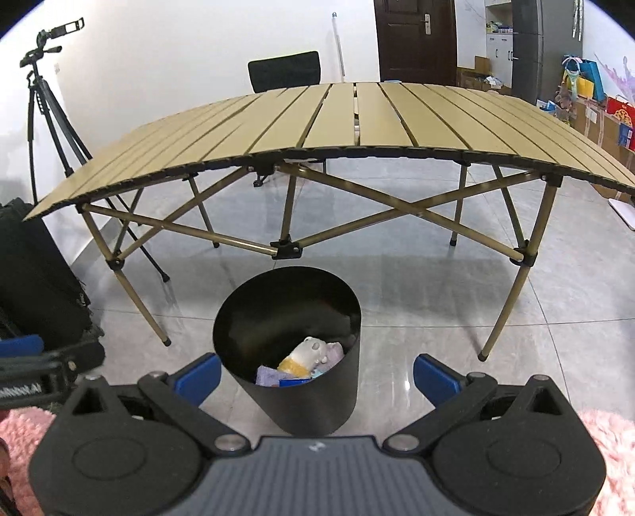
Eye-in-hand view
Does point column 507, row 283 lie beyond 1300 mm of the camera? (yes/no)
no
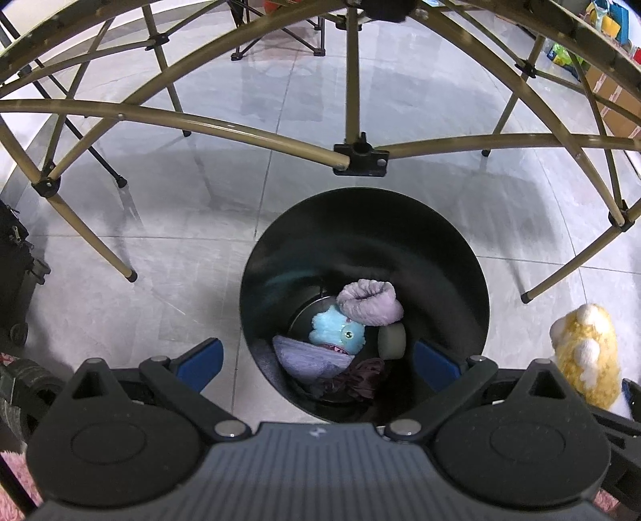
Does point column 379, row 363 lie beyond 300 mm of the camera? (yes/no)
yes
